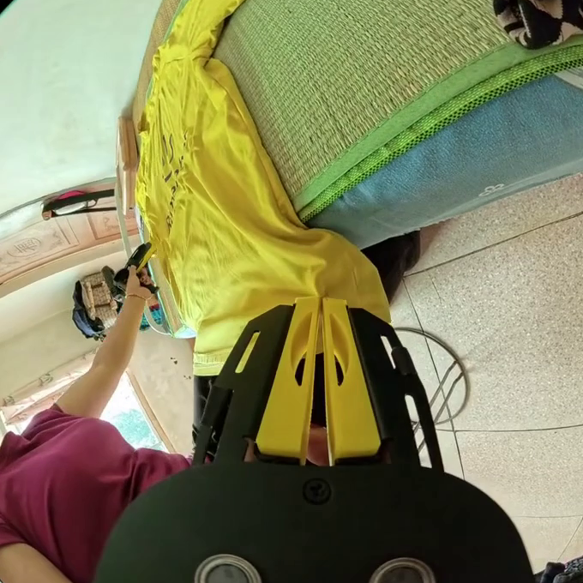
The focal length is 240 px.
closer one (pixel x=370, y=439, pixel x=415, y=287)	pixel x=370, y=439
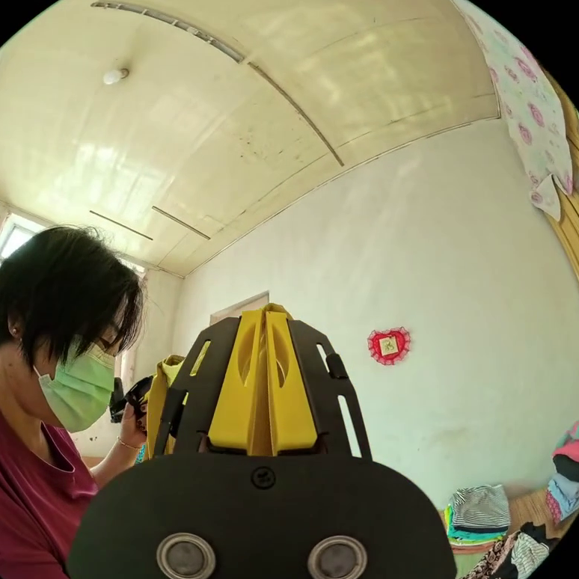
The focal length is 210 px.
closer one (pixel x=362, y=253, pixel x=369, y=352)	pixel x=369, y=352
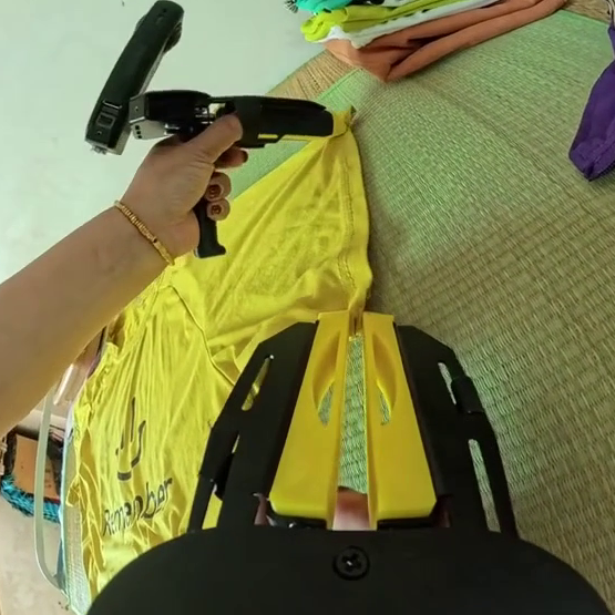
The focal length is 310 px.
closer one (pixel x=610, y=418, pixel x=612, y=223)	pixel x=610, y=418
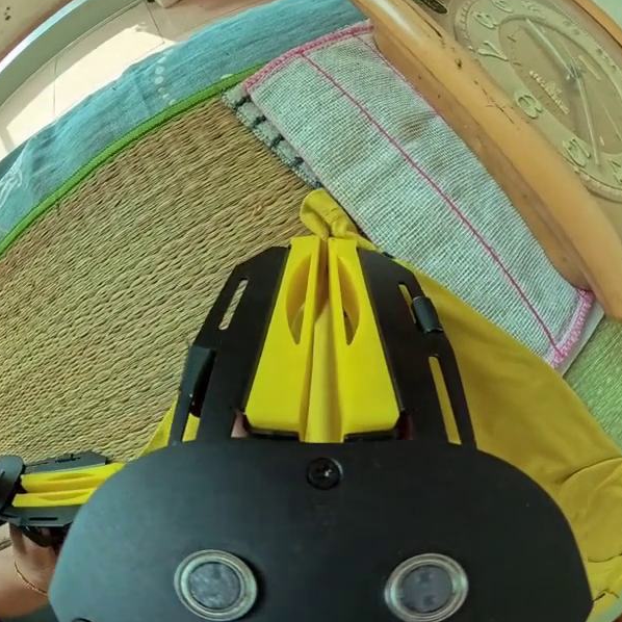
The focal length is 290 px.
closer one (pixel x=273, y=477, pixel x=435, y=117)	pixel x=273, y=477
